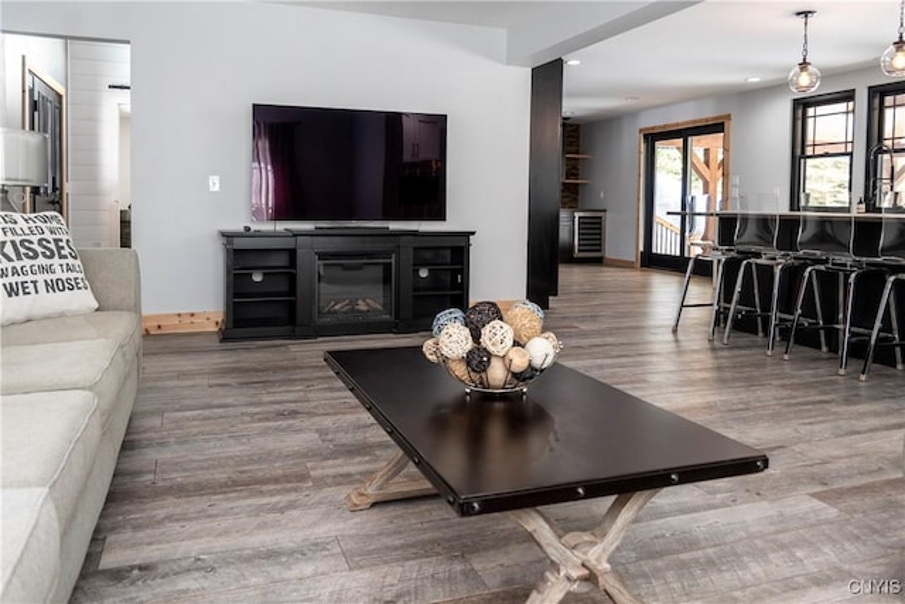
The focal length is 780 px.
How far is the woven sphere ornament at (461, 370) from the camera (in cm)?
210.2
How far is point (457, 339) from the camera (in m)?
2.068
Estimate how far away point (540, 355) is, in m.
2.080
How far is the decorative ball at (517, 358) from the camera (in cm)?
205.5
